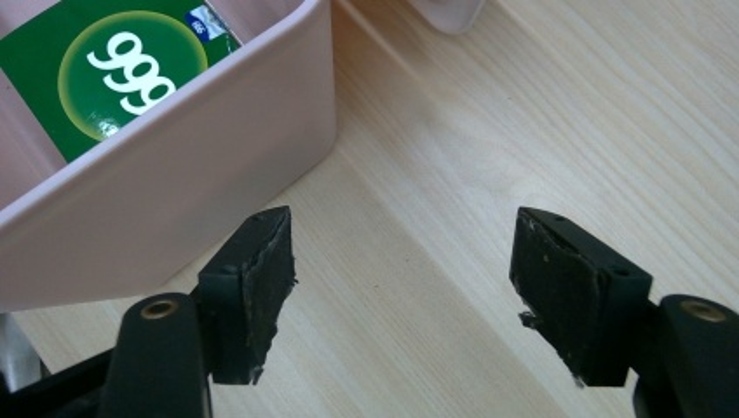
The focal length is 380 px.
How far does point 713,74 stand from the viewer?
23.7 centimetres

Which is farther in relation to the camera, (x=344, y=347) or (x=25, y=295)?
(x=344, y=347)

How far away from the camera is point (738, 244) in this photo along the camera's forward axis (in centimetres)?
21.8

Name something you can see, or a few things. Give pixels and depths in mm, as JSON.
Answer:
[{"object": "packet", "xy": [112, 70], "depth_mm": 140}, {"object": "pink wall", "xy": [175, 183], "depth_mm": 120}]

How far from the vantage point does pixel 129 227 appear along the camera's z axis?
122 mm

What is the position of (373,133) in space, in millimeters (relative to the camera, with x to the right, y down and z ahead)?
(3, -44, 221)

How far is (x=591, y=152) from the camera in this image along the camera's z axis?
0.224 m

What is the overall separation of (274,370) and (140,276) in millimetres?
81

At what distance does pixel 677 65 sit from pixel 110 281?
0.331 meters

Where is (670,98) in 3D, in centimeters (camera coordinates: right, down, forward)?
(18.6, -6.8, 23.2)

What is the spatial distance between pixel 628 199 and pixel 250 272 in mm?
229

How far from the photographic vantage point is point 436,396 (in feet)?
0.645

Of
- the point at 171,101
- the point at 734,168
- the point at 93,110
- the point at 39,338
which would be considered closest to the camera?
the point at 171,101

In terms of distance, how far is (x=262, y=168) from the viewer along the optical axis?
16.1 cm

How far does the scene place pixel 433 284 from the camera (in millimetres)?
207

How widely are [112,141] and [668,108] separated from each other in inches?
11.28

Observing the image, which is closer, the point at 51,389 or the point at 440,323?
the point at 51,389

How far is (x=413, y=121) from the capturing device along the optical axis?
0.732 ft
